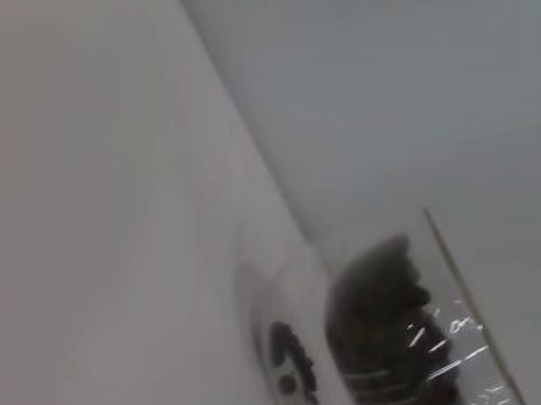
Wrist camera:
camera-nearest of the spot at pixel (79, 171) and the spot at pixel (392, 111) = the spot at pixel (79, 171)
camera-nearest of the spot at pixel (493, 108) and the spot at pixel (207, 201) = the spot at pixel (207, 201)
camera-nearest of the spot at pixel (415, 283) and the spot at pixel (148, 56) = the spot at pixel (415, 283)
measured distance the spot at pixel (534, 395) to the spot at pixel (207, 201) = 14 inches
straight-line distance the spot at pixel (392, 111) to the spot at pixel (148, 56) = 9 inches
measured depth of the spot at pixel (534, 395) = 24 inches
